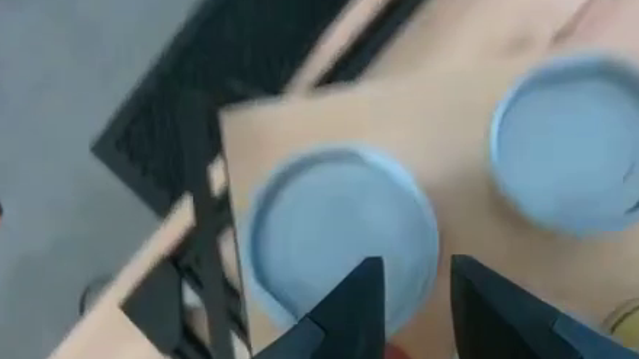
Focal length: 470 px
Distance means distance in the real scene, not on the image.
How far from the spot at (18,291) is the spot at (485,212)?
About 169.5 centimetres.
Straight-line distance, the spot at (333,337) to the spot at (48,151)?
About 171.8 centimetres.
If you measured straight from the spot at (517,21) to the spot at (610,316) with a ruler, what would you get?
About 24.8 centimetres.
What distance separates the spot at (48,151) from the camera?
About 156.3 centimetres.
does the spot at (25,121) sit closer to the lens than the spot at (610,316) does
Nope.
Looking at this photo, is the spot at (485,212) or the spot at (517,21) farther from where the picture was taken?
The spot at (517,21).
